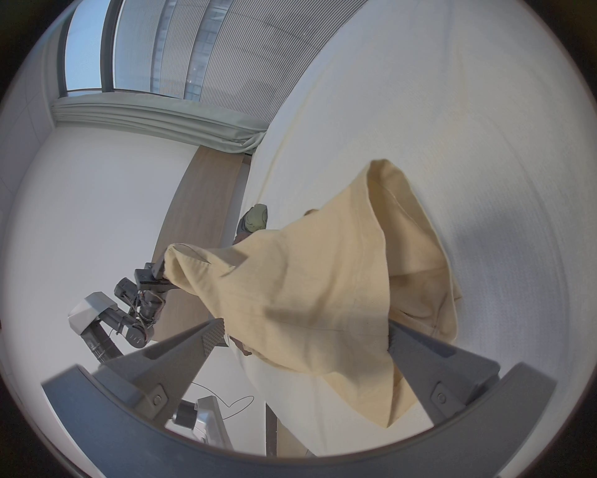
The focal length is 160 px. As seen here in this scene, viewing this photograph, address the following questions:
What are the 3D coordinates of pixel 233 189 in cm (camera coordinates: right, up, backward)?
(-46.9, 36.6, -110.9)

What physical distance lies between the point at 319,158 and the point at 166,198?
3.650ft

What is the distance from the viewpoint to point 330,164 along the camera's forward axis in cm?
25.0

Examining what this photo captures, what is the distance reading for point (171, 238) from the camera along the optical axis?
0.827m

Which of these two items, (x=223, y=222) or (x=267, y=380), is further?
(x=223, y=222)

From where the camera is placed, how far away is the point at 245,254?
240 millimetres

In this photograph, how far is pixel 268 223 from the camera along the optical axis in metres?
0.479

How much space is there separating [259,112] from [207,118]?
0.389 metres

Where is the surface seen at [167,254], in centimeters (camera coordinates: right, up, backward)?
(-21.6, -2.4, -22.3)

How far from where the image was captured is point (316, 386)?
0.549 ft

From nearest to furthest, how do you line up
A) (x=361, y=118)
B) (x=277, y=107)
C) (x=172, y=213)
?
1. (x=361, y=118)
2. (x=172, y=213)
3. (x=277, y=107)

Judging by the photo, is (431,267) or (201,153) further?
(201,153)

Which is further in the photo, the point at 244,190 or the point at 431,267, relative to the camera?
the point at 244,190

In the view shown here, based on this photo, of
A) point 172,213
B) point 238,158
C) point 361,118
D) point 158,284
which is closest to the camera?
point 361,118

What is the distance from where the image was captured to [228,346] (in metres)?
0.764

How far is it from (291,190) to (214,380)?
3.508 feet

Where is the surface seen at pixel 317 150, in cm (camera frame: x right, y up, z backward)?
(3.9, 18.1, -30.0)

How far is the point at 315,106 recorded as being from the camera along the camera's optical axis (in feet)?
1.190

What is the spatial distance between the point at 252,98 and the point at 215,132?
36.4 centimetres

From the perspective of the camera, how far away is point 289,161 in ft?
1.383

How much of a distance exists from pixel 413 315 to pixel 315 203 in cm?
21.3

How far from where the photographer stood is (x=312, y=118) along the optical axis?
36.1cm

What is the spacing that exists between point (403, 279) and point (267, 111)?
4.590 feet
